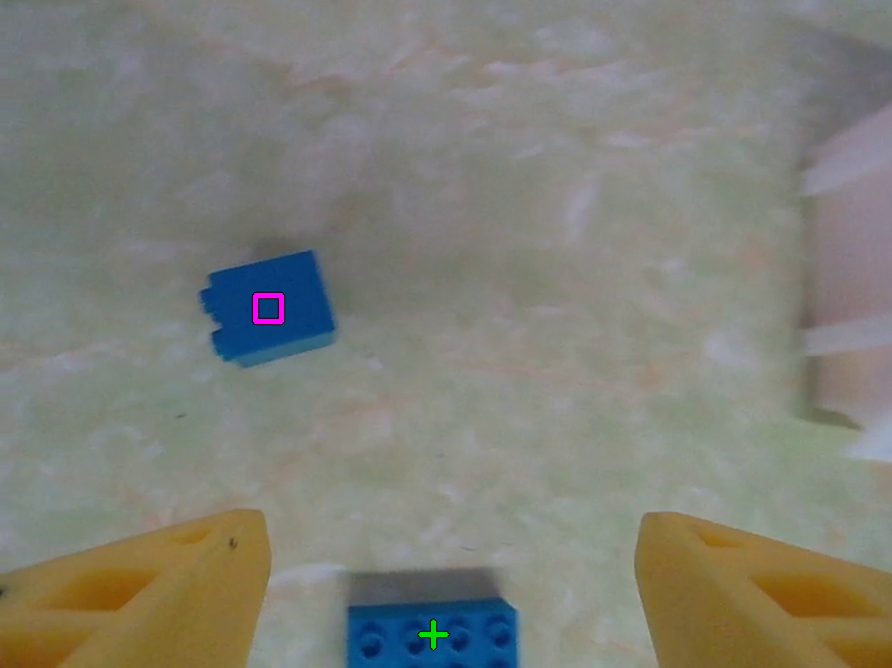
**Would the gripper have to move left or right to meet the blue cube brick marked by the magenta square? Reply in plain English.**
For the blue cube brick marked by the magenta square, it's left.

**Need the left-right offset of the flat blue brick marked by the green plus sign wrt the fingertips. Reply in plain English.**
Looks like 0.006m left.

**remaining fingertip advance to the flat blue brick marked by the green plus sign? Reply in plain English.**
It's 0.051m.

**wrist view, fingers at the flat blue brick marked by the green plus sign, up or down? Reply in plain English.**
The answer is down.

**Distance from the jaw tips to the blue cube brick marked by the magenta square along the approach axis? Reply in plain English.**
0.106m along the approach axis.

